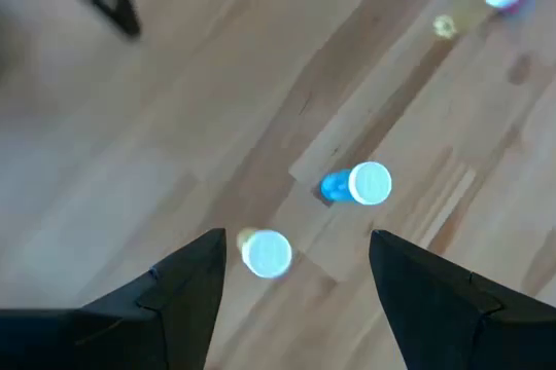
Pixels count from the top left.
Q: From the camera's view, does putting your hand on the right side of the yellow bottle at pixel 268,253 and pushing move the yellow bottle at pixel 268,253 toward the blue bottle at pixel 357,185? Return JSON.
A: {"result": "no"}
Q: After swapping the blue bottle at pixel 357,185 with the yellow bottle at pixel 268,253, is the blue bottle at pixel 357,185 on the left or right side of the yellow bottle at pixel 268,253, as seen by the camera? Return JSON.
A: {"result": "left"}
